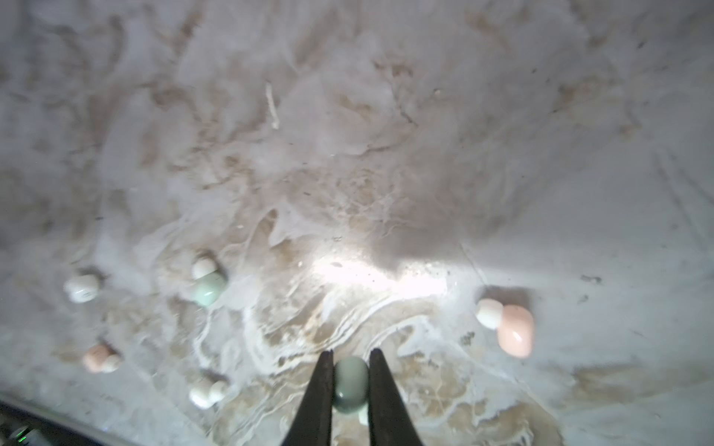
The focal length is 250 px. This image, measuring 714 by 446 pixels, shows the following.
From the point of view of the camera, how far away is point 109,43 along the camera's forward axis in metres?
0.129

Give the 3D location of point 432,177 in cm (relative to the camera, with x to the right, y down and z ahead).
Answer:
(3.5, -1.8, 10.9)

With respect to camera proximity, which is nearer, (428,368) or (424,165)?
(424,165)

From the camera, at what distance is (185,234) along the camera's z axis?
15.7 centimetres

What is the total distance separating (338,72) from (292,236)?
0.079m

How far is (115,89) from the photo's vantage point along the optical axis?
13.7 centimetres

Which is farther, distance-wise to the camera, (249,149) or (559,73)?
(249,149)

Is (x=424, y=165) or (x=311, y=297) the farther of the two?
(x=311, y=297)

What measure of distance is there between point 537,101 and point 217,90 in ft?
0.458

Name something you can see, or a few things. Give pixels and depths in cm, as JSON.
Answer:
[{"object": "desk", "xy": [348, 154], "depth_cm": 11.6}, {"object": "mint earbud", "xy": [350, 385], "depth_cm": 8.1}]

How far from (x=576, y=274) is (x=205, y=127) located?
0.187 meters

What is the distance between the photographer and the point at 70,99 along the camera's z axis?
5.79 inches

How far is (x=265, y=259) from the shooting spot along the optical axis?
0.147m

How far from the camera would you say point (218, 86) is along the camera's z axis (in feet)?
0.398

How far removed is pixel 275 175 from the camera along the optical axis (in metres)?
0.128

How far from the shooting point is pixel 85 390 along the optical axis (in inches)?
10.24

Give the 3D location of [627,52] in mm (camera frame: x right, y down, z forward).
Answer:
(91, -52, 82)

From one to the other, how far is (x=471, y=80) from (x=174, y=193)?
0.165 metres
